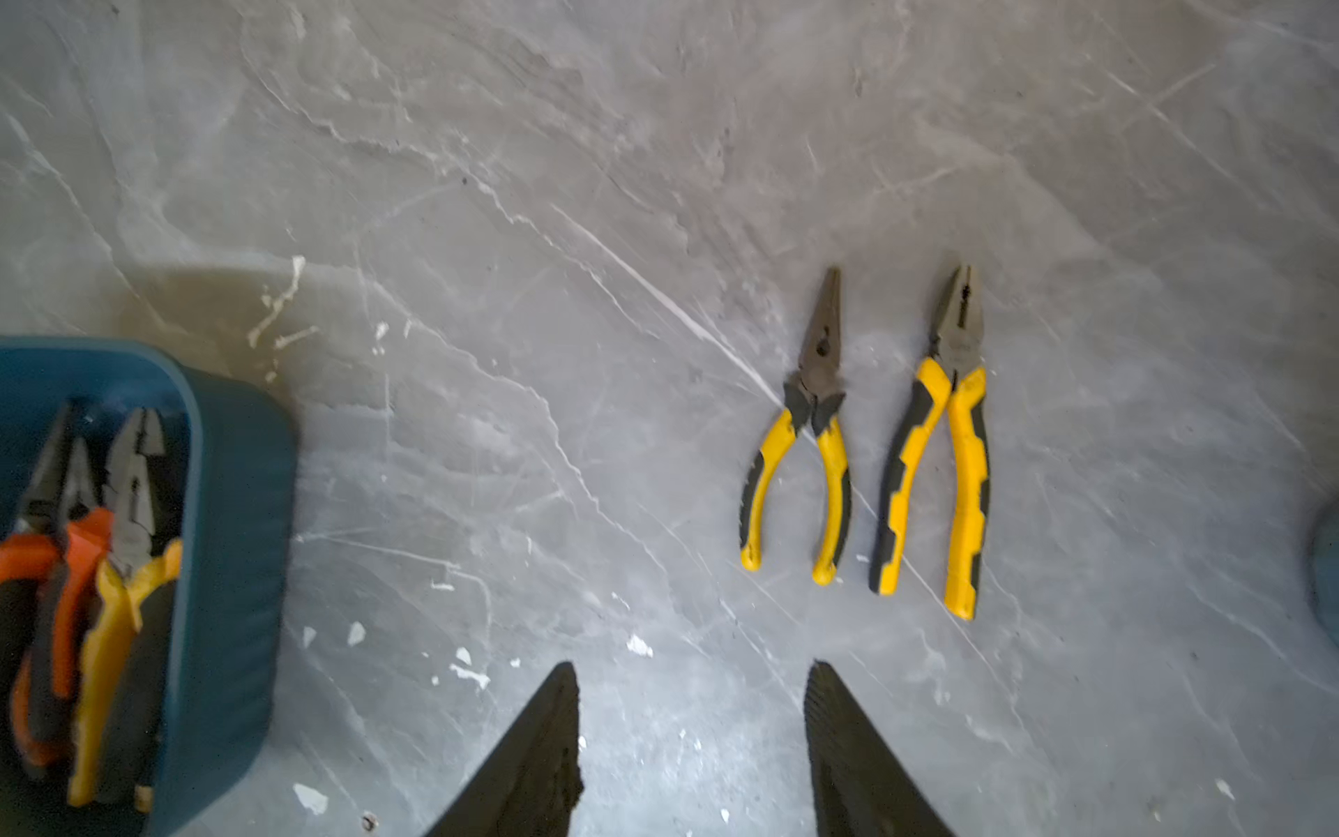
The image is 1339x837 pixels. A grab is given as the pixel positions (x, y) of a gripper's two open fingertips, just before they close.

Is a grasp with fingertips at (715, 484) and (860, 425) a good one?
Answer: Yes

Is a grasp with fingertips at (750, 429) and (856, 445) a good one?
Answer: Yes

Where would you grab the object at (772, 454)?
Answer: [[752, 410], [856, 422]]

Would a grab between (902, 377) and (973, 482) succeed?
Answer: No

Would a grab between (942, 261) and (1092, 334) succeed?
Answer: No

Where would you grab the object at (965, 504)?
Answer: [[872, 421], [1000, 440]]

